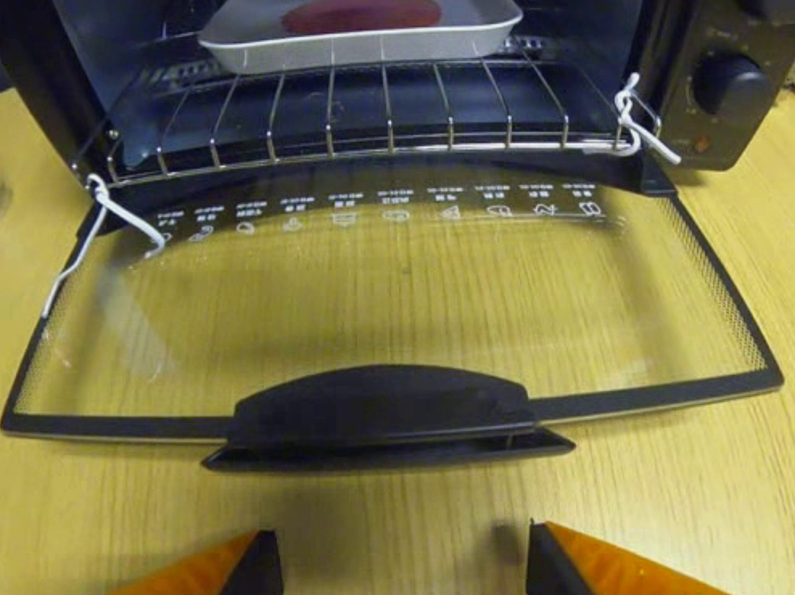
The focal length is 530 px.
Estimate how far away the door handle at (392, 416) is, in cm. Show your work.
Real size ≈ 8.9 cm
Endpoints: (226, 423), (536, 411)
Apparent size = sqrt((536 - 226)^2 + (423 - 411)^2) = 310 px
Depth = focal length * real size / apparent size = 530 * 8.9 / 310 = 15.2 cm
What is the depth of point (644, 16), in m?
0.16
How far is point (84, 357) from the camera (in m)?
0.20
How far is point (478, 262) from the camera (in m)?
0.22
